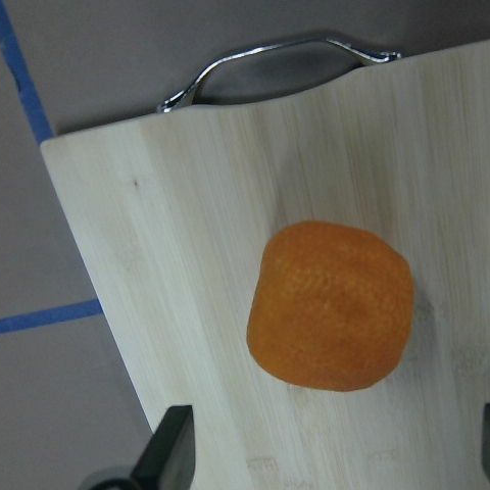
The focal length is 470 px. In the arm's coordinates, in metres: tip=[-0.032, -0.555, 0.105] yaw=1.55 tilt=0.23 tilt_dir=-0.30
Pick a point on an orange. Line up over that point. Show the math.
Orange: pixel (332, 311)
Where the gripper would land: (334, 369)
Gap right in the picture ≈ -0.001 m
Gap up in the picture ≈ 0.023 m
Picture right, in the arm's axes = (cos(yaw), sin(yaw)) = (cos(1.55), sin(1.55)) = (0.021, 1.000)
Picture up, in the arm's axes = (-sin(yaw), cos(yaw)) = (-1.000, 0.021)
Move = gap right · picture right + gap up · picture up = -0.001 · (0.021, 1.000) + 0.023 · (-1.000, 0.021) = (-0.023, -0.001) m
Goal = tip + move = (-0.032, -0.555) + (-0.023, -0.001) = (-0.055, -0.556) m
Distance to move = √((-0.023)² + (-0.001)²) = 0.023 m
Lined up before the move (within 0.02 m)? 0.023 ≥ 0.02, so no
